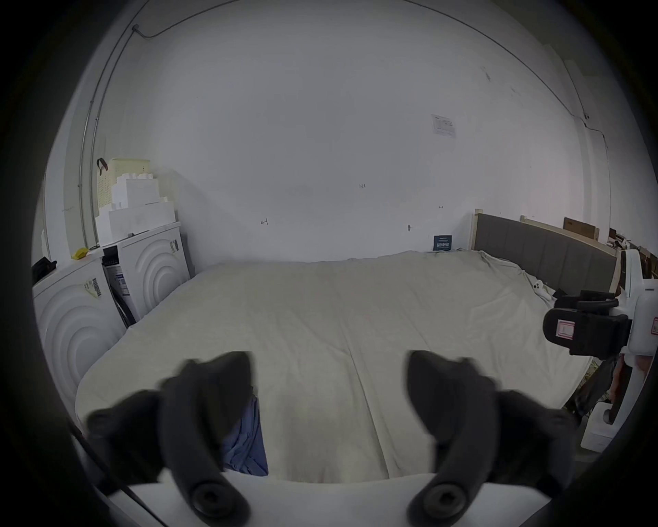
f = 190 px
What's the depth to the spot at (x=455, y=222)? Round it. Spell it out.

one hundred thirty centimetres

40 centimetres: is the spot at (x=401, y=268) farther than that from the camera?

yes

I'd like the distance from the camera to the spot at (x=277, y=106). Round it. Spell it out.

ninety-six centimetres

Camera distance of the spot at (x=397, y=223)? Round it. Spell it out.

one hundred twenty-eight centimetres

